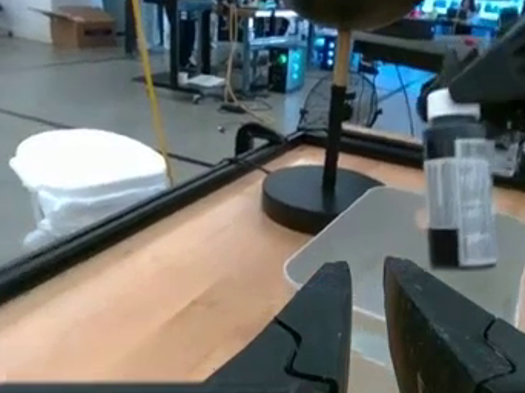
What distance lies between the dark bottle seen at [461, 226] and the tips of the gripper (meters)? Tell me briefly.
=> Something like 0.154 m.
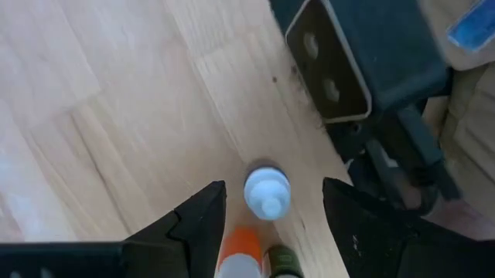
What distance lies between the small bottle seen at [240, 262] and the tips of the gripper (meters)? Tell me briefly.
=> Something like 0.034 m.
